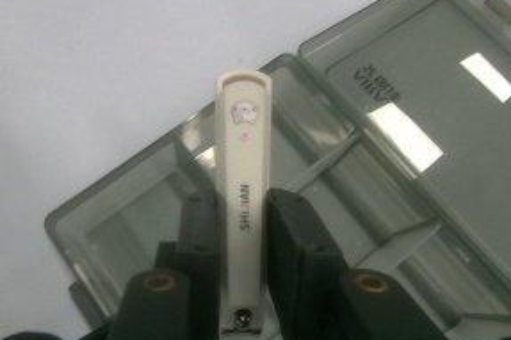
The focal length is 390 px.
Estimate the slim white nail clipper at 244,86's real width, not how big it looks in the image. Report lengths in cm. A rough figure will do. It measures about 1 centimetre.
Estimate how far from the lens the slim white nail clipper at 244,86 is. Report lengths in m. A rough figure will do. Around 0.09 metres.
